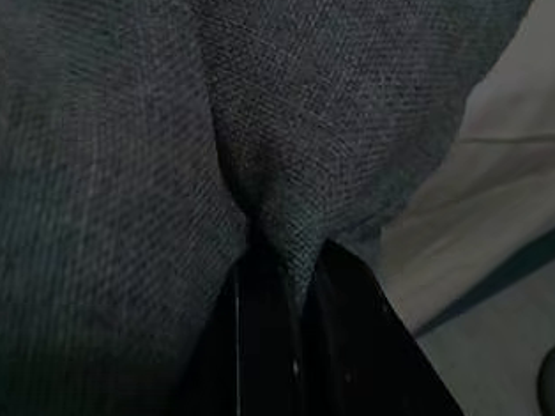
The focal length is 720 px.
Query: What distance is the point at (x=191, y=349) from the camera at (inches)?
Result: 3.4 inches
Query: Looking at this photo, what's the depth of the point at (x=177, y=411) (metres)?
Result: 0.071 metres
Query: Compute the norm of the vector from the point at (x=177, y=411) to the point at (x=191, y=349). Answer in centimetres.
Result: 1.5 centimetres
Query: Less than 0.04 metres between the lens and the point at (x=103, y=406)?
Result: no
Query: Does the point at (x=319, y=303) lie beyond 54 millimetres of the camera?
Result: yes
